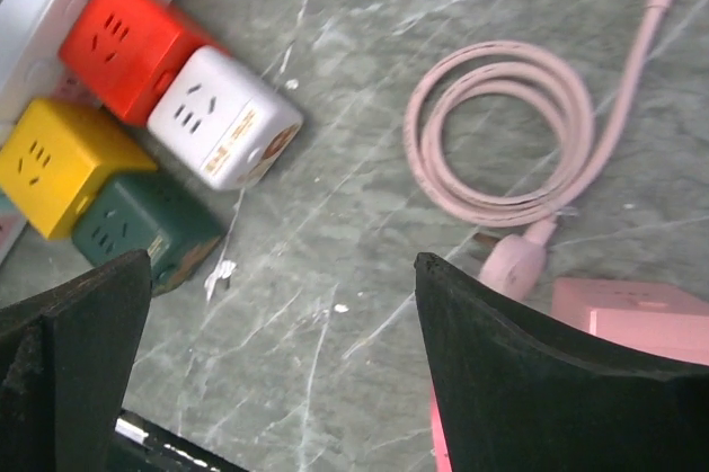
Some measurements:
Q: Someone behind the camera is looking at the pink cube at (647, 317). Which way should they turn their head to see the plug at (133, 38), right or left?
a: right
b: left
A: b
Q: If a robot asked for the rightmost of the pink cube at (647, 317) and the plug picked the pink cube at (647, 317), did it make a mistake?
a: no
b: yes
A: a
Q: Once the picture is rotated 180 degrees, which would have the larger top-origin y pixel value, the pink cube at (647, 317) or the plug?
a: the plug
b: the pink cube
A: a
